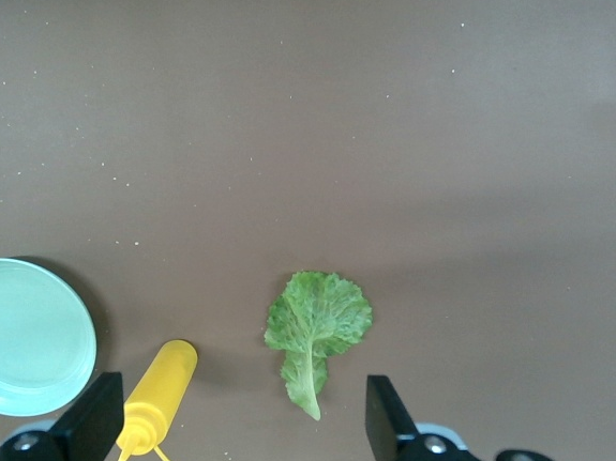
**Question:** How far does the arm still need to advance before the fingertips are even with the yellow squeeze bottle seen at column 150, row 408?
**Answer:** 18.8 centimetres.

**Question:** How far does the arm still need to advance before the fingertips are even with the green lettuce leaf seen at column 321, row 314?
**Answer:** 30.0 centimetres.

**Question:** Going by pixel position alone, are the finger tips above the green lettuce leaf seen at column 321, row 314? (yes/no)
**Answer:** No.

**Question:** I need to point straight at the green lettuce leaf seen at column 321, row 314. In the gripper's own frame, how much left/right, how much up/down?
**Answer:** Right by 6.5 centimetres / down by 6.7 centimetres.

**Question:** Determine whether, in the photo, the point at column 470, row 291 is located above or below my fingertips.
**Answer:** Above.

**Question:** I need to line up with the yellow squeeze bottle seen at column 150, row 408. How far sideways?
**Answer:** Left by 9.8 centimetres.

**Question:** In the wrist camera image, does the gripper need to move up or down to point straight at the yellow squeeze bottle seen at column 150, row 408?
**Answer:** Down.

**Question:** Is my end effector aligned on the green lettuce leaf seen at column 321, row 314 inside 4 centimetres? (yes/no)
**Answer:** No.

